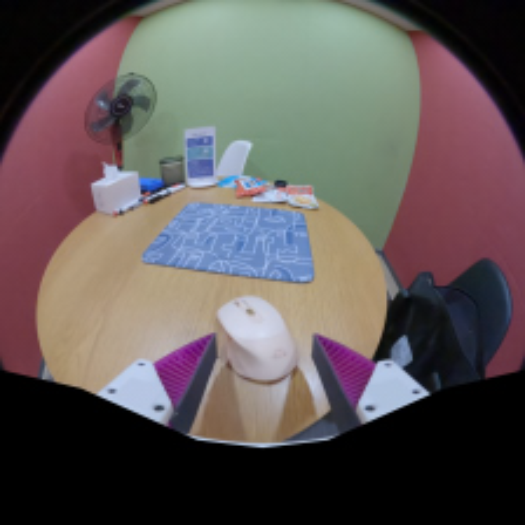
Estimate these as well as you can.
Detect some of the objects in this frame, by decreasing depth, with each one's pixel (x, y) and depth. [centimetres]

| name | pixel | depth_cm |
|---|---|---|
| white chair | [233, 160] | 99.8 |
| snack packet | [228, 181] | 65.6 |
| snack packet | [287, 193] | 59.4 |
| dark mesh pen holder | [172, 172] | 58.0 |
| snack packet | [270, 195] | 56.4 |
| snack packet | [244, 186] | 56.3 |
| snack packet | [296, 200] | 56.1 |
| white sign stand | [200, 144] | 53.4 |
| white tissue box | [111, 195] | 42.1 |
| blue patterned mouse pad | [263, 242] | 38.3 |
| white computer mouse | [258, 348] | 18.4 |

